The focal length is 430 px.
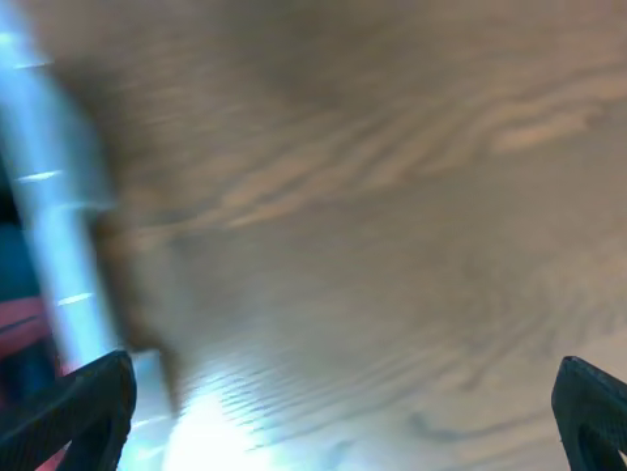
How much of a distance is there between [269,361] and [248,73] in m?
0.214

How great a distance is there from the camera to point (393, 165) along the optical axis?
332mm

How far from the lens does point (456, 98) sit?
1.116 ft

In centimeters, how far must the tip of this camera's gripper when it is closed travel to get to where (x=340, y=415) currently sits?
25.1

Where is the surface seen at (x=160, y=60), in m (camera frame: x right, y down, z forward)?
(-0.110, -0.126, 0.312)

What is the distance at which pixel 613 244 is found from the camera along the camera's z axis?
357 mm

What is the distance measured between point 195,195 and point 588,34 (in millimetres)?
365

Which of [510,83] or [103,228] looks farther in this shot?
[510,83]

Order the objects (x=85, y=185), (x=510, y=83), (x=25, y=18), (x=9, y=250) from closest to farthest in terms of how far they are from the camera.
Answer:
(x=9, y=250), (x=85, y=185), (x=25, y=18), (x=510, y=83)

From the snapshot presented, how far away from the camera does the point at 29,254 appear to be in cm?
21.9

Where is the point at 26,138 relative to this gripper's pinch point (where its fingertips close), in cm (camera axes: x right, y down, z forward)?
(-14.1, -8.0, 11.2)

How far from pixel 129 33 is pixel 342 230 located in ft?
0.684

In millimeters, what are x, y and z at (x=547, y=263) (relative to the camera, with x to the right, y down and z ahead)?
(201, 24, 348)

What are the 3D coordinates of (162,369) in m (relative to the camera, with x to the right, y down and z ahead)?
(-0.106, 0.095, 0.308)

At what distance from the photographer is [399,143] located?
1.093 feet

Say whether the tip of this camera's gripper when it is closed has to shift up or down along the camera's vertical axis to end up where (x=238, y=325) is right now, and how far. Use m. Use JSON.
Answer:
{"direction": "down", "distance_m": 0.031}

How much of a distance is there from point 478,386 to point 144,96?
1.117ft

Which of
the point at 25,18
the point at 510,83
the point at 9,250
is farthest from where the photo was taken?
the point at 510,83

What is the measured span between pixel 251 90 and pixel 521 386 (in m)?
0.323

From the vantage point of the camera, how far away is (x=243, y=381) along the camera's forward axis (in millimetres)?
315

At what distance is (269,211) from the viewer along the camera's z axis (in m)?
0.319

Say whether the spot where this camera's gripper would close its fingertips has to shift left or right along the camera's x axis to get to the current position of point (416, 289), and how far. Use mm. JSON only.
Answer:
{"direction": "right", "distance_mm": 75}

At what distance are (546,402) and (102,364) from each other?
371 mm

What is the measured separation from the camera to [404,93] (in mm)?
334

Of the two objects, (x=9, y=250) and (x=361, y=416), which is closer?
(x=9, y=250)

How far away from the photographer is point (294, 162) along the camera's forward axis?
322 millimetres
